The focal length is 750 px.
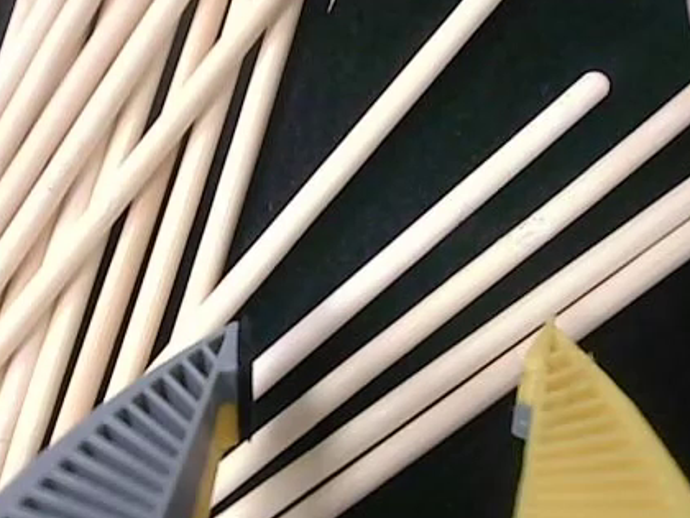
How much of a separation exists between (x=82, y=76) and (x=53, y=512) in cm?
9.4

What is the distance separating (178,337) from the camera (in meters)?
0.144

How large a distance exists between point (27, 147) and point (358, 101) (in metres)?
0.068

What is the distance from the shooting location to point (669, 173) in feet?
0.472

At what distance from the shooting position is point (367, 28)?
151mm

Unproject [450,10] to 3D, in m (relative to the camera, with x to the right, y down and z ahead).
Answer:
(0.021, -0.050, 0.151)

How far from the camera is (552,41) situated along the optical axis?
0.487 feet

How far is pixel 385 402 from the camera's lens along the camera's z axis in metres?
0.138

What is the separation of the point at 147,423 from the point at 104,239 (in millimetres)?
58

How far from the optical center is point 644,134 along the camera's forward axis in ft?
0.468

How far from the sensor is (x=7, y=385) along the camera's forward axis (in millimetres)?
146

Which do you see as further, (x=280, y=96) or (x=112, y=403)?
(x=280, y=96)

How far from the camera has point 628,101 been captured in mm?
146

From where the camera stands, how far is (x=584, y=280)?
13.7 centimetres

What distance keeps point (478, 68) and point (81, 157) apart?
8.1cm

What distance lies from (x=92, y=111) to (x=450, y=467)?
9.8 centimetres

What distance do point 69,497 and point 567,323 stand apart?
0.291 ft

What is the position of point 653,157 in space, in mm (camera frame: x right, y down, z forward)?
(57, -19, 145)

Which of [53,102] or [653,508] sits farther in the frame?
[53,102]

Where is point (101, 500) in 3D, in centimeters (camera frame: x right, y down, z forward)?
(-2.8, 2.8, 8.6)
